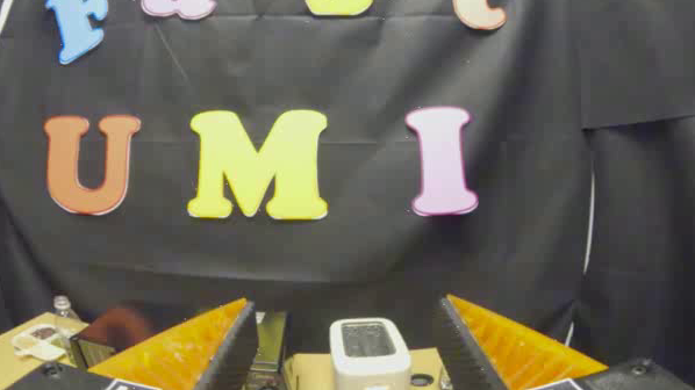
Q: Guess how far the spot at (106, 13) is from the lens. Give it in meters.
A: It's 0.811 meters away.
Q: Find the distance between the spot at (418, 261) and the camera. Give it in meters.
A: Depth: 0.964 meters.
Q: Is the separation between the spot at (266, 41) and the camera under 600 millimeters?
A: no
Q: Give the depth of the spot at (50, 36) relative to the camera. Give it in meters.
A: The depth is 0.795 meters.
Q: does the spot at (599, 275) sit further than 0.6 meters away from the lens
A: yes
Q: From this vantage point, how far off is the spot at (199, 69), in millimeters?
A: It's about 887 millimeters away.
